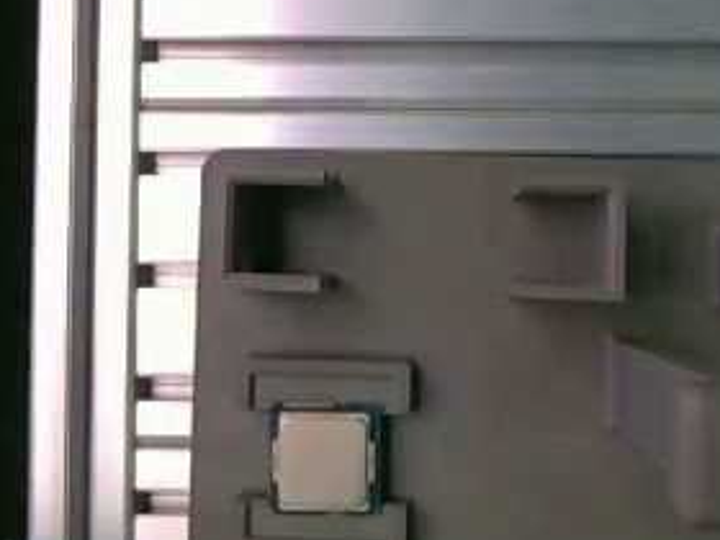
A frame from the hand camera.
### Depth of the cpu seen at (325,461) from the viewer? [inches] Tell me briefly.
The range from the camera to the cpu seen at (325,461) is 13.5in.

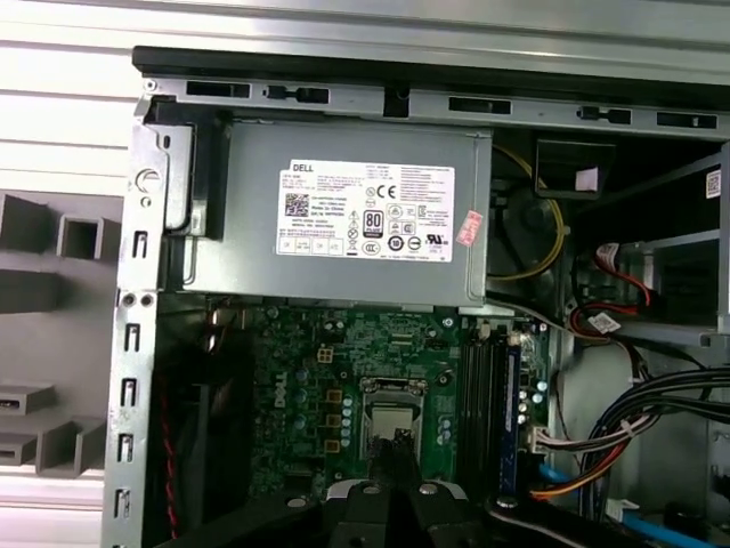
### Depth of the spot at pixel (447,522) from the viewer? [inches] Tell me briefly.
The range from the camera to the spot at pixel (447,522) is 3.8in.

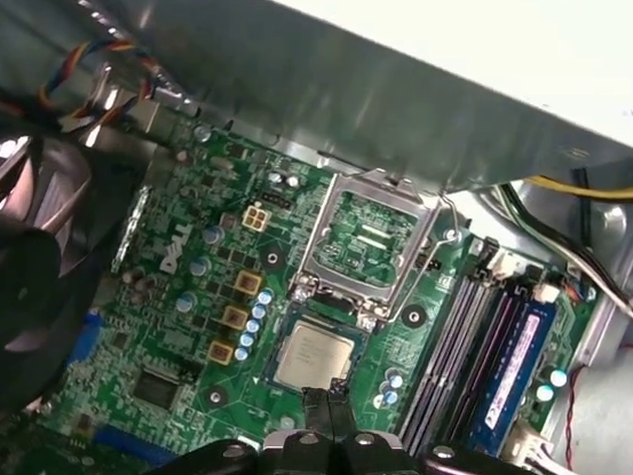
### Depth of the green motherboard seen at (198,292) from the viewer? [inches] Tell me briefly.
The range from the camera to the green motherboard seen at (198,292) is 8.8in.

